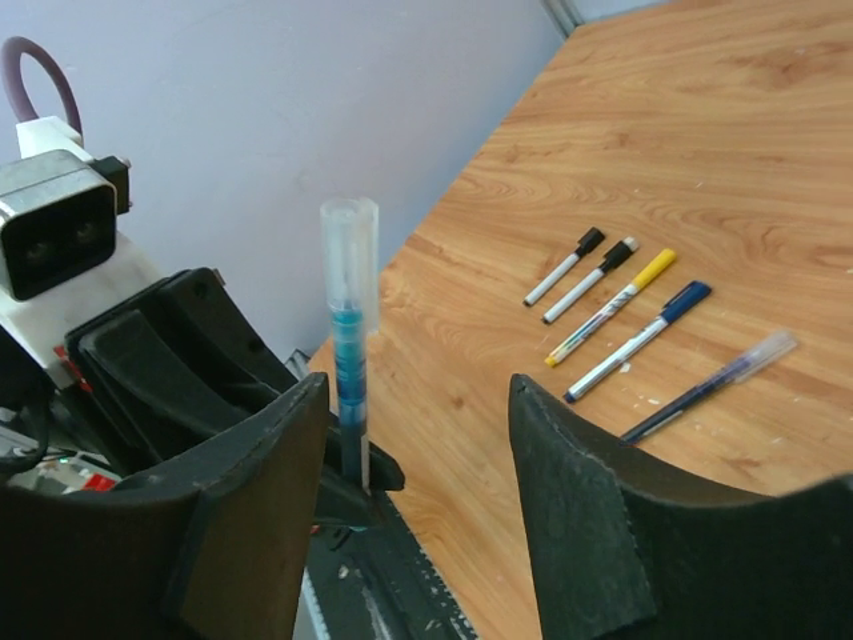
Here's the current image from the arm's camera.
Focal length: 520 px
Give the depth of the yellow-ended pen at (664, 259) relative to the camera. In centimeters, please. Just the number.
43.6
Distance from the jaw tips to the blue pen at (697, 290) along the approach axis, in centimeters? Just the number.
19.0
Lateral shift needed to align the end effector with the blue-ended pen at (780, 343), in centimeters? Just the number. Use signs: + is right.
+23.9
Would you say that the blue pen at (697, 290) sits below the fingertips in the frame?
no
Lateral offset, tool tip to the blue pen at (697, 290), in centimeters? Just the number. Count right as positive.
+21.7
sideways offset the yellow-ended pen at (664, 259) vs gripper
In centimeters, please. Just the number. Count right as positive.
+21.0
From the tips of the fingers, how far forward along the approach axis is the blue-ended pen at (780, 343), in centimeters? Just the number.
12.2
